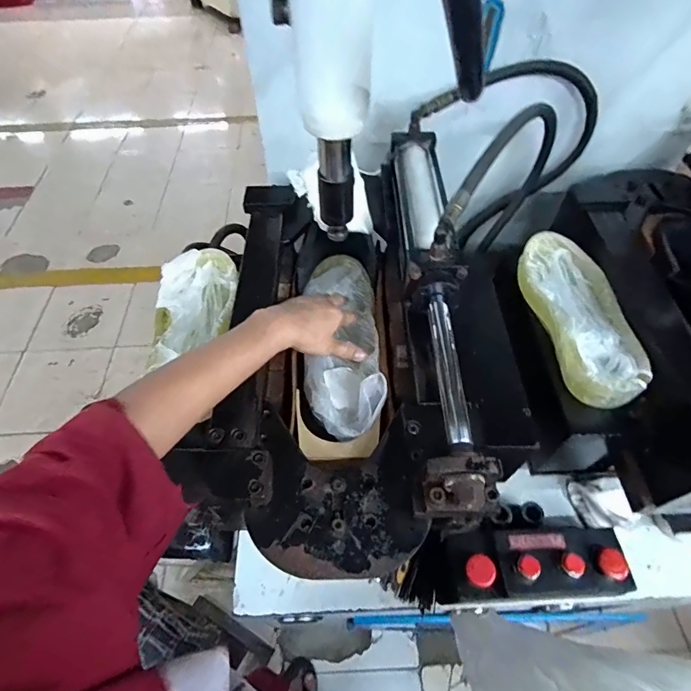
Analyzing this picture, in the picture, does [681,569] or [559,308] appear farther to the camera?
[681,569]

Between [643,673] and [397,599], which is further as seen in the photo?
[397,599]

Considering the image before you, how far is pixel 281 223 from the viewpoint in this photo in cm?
68.6

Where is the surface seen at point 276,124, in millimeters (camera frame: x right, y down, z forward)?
(-123, -392, 754)

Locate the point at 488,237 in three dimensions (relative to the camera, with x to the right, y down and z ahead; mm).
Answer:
(278, -210, 828)

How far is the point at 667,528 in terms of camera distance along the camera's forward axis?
65.2 centimetres

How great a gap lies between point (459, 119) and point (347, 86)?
1.718 feet

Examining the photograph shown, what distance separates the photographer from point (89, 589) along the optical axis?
26.2cm

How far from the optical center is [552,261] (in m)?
0.699

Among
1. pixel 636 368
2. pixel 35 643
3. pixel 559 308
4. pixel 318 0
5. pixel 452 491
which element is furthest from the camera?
pixel 559 308

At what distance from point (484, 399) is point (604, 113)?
570 millimetres

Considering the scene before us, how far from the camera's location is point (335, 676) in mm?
1203

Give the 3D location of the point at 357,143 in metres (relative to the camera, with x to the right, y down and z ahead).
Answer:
(0.021, -0.352, 0.742)

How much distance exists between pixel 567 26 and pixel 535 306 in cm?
42.1

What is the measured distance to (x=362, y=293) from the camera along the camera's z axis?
69.2cm

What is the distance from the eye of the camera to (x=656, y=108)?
0.752 m

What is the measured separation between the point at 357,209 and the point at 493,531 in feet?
1.657

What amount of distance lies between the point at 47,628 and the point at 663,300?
2.623ft

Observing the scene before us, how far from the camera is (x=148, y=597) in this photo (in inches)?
27.57

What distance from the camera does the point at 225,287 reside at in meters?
0.665

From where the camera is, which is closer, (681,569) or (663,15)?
(663,15)

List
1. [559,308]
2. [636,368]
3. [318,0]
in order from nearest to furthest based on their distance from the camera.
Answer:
[318,0], [636,368], [559,308]

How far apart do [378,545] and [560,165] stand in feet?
2.472
